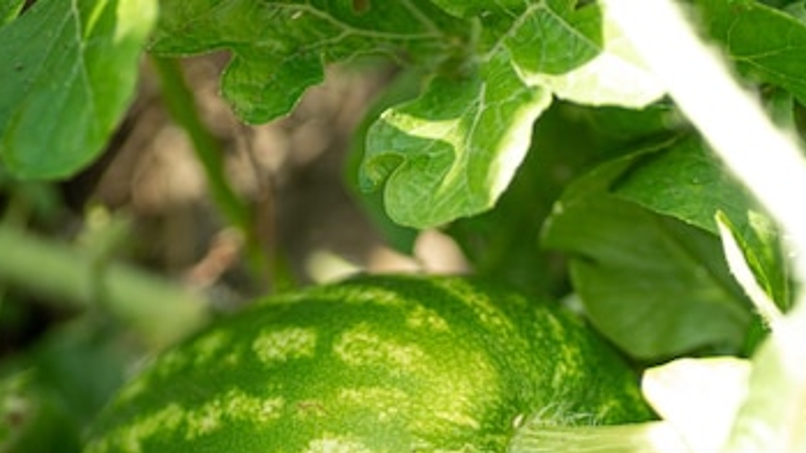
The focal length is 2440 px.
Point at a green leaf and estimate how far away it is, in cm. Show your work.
Position in the image: (647, 271)
Opposite edges: (564, 195), (740, 352)
Apparent span = sqrt((740 - 564)^2 + (352 - 195)^2) = 236 px
Physical span: about 5.2 cm
Distance from the camera = focal length * physical span / apparent span = 2440 * 5.2 / 236 = 53.8 cm
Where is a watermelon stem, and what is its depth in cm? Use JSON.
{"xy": [590, 449], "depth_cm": 45.8}
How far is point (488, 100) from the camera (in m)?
0.447
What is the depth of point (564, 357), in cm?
48.8
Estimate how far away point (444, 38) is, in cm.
48.5
